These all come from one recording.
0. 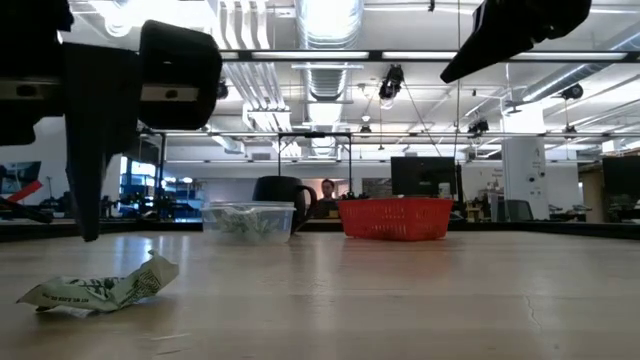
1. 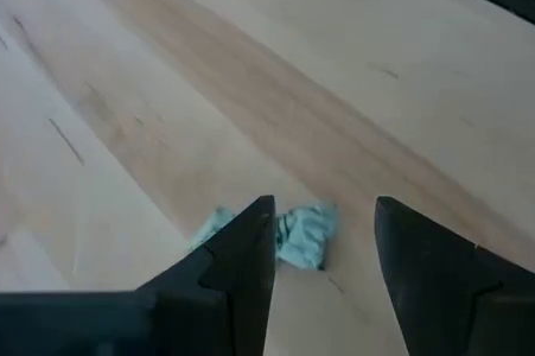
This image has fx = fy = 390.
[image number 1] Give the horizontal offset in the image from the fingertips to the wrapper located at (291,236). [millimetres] 10 millimeters to the left or so.
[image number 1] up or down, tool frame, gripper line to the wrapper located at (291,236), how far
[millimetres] It's 15 millimeters down.
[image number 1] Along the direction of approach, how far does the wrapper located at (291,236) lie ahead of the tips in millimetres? Something like 11 millimeters.
